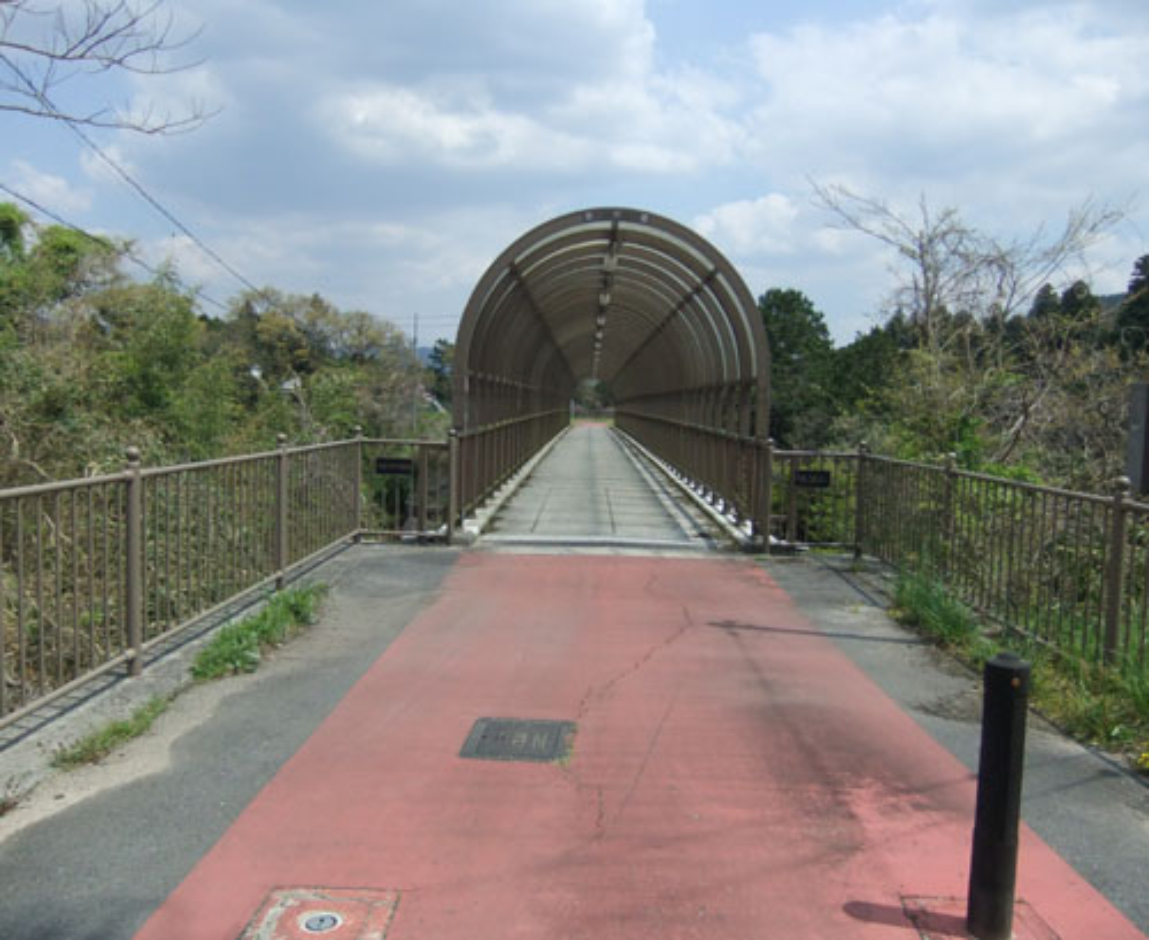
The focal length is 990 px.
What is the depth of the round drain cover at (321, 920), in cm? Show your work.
Endpoints: (299, 922), (342, 922)
Real size: about 12.4 cm
Apparent size = 342 - 299 = 43 px
Depth = focal length * real size / apparent size = 990 * 12.4 / 43 = 285.5 cm
